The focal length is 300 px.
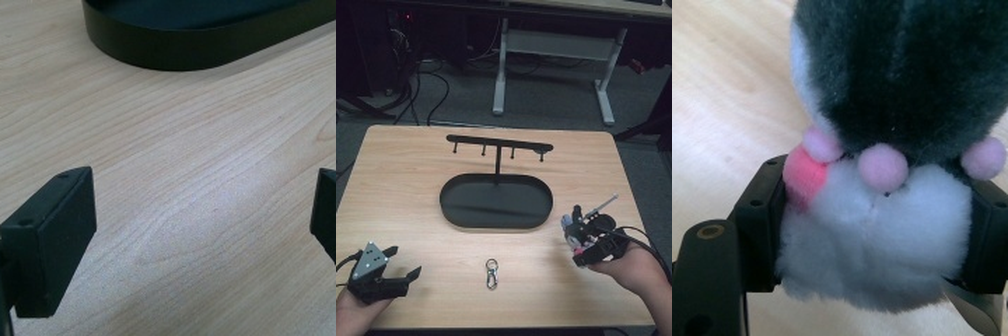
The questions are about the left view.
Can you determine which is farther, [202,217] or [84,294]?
[202,217]

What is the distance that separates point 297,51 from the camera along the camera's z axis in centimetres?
24.7

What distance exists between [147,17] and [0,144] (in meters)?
0.176

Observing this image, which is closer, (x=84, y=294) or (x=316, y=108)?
(x=84, y=294)

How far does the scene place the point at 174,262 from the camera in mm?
133

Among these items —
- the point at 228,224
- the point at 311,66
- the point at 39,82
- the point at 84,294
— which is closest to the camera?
the point at 84,294

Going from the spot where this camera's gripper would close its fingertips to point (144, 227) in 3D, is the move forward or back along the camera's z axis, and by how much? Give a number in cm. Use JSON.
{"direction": "forward", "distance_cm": 3.0}

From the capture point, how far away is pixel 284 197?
15.5cm

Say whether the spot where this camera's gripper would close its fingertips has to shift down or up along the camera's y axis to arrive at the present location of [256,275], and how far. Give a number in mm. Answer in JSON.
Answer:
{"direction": "down", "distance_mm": 40}

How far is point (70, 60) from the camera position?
9.02 inches

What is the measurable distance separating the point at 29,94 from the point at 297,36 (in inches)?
8.79

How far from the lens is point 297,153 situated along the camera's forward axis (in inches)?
6.88

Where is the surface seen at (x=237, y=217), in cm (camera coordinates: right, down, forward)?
(3.4, 2.4, 14.7)

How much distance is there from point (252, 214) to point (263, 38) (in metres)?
0.157

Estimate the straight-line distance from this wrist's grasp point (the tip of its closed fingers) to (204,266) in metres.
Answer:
0.041

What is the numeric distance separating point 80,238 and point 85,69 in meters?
0.169

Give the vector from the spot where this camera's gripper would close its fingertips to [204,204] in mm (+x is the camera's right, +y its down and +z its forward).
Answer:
(6, 12, 39)

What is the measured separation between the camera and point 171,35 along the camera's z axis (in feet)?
0.665

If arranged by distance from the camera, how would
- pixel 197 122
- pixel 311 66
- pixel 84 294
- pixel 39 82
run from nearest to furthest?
pixel 84 294 → pixel 197 122 → pixel 39 82 → pixel 311 66

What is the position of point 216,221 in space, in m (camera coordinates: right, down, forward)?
(0.023, 0.026, 0.146)

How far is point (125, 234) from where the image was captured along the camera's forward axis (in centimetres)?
14.0

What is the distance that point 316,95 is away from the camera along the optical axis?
0.210 metres

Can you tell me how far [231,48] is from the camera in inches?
8.79

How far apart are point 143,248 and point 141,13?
0.229 metres

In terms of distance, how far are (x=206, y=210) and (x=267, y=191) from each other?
0.035 meters

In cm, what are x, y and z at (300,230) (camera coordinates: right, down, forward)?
(6.3, 3.0, 14.3)
